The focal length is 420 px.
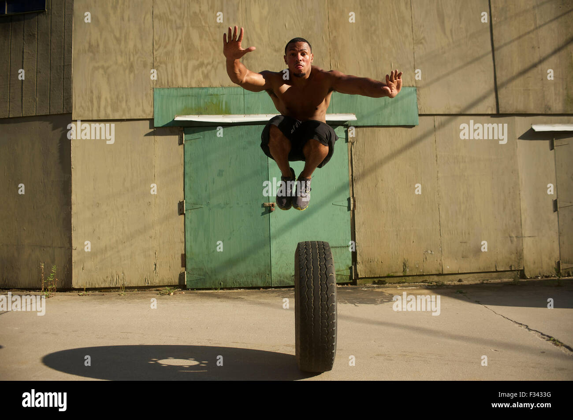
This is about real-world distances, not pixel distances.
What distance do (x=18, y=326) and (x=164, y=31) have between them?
16.5ft

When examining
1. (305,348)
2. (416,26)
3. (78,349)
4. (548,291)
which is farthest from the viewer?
(416,26)

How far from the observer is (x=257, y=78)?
314 cm

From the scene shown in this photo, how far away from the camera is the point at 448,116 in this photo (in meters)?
7.29

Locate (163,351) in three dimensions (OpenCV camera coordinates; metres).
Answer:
(-1.06, 1.22, 3.58)

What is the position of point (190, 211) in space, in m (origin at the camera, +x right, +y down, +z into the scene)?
(-1.58, 0.03, 6.84)

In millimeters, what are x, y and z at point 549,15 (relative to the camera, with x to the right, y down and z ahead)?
(4743, -3518, 7504)

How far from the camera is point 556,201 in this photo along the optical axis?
736 centimetres

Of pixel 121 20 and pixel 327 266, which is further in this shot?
pixel 121 20

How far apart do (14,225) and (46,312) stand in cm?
265

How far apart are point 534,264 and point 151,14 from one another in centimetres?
785

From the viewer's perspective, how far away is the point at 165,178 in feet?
22.5

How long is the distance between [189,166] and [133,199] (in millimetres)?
1058

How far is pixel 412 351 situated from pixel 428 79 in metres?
5.25

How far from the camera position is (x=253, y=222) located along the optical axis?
6.86 m

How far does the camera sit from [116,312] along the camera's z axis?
5234 millimetres

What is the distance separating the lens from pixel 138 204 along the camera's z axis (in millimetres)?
6816

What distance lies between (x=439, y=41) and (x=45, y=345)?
731 cm

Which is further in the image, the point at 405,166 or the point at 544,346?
the point at 405,166

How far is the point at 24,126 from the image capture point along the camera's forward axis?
7.09 metres

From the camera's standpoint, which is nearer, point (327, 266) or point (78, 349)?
point (327, 266)

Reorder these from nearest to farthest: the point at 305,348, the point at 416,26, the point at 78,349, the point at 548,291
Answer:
the point at 305,348, the point at 78,349, the point at 548,291, the point at 416,26

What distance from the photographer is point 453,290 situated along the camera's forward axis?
641 centimetres
